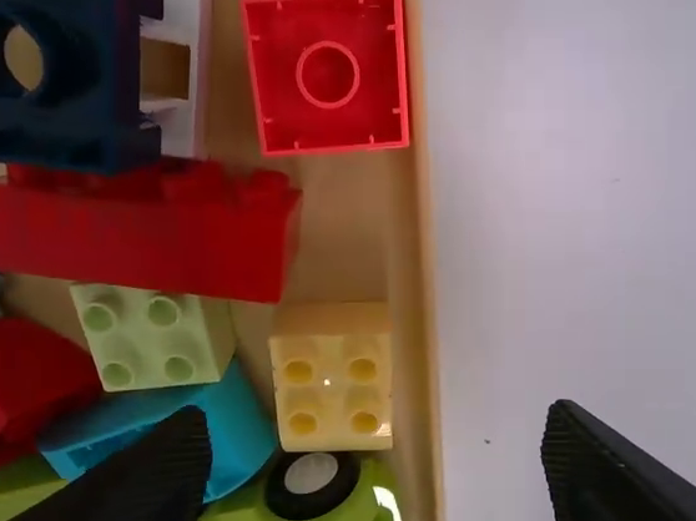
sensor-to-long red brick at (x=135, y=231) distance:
0.106 metres.
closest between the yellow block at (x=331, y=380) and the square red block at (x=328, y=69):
The square red block.
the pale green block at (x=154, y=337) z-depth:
0.128 metres.
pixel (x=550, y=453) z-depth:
0.091 metres.
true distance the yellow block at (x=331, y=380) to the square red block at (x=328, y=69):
0.078 metres.
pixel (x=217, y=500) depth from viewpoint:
0.152 metres.
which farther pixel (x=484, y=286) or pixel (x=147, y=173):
Pixel (x=484, y=286).
